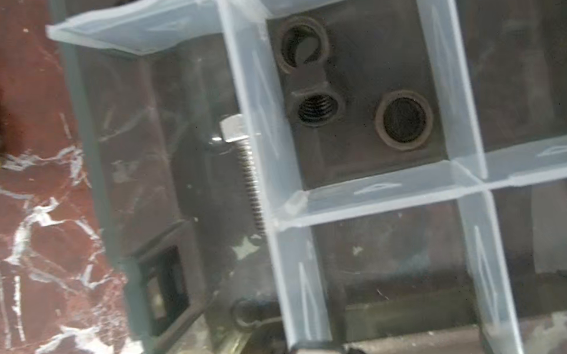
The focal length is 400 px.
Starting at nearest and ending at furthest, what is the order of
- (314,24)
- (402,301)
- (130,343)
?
(314,24) < (402,301) < (130,343)

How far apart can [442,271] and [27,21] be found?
8.74 inches

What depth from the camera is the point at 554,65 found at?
149 millimetres

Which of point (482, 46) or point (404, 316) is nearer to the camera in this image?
point (482, 46)

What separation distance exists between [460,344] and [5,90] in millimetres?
241

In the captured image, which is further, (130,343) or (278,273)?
(130,343)

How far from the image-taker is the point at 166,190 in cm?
18.2

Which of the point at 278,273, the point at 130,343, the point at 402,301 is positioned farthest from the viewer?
the point at 130,343

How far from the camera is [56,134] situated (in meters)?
0.20

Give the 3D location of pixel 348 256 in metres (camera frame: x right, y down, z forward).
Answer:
(0.029, 0.032, 0.177)

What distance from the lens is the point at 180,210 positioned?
0.19 metres

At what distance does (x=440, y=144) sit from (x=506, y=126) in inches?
1.07

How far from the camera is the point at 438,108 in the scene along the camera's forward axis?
0.530 ft

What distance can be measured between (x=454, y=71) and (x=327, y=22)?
68 mm

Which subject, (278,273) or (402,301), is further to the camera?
(402,301)

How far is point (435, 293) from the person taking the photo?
17.2cm

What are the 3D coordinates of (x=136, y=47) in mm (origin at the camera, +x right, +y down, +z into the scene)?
(-62, -51, 170)

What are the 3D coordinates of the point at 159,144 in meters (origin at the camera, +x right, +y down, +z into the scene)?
(-0.055, -0.014, 0.184)

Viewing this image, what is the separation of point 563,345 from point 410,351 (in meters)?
0.06

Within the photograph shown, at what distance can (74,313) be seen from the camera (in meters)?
0.22

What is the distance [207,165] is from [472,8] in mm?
130

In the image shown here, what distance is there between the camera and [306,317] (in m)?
0.14

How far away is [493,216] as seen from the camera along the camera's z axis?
11.1 centimetres
